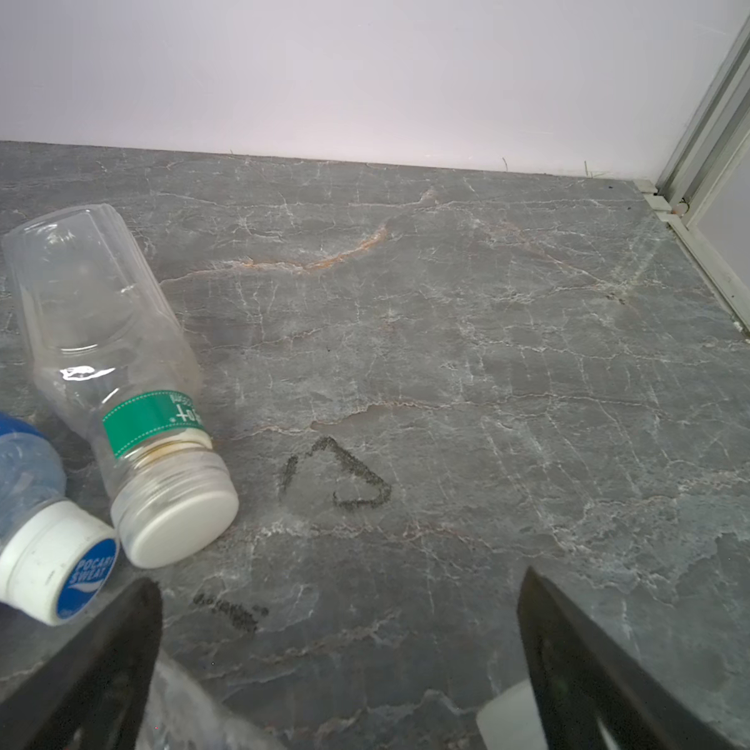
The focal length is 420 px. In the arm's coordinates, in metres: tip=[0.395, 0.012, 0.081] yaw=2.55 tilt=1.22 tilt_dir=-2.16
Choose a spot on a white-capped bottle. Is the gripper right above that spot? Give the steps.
White-capped bottle: pixel (114, 368)
Where the gripper would land: (337, 664)
Offset right in the image ≈ -0.087 m
Offset up in the image ≈ 0.083 m
Image right, in the arm's axes = (cos(yaw), sin(yaw)) = (cos(2.55), sin(2.55)) = (-0.830, 0.558)
Image up, in the arm's axes = (-sin(yaw), cos(yaw)) = (-0.558, -0.830)
Move = offset right × image right + offset up × image up = -0.087 × (-0.830, 0.558) + 0.083 × (-0.558, -0.830) = (0.026, -0.117) m
Target = tip + move = (0.395, 0.012) + (0.026, -0.117) = (0.421, -0.105) m
Distance to move = √(0.026² + (-0.117)²) = 0.120 m
Lined up (within 0.02 m)? 0.120 ≥ 0.02, so no
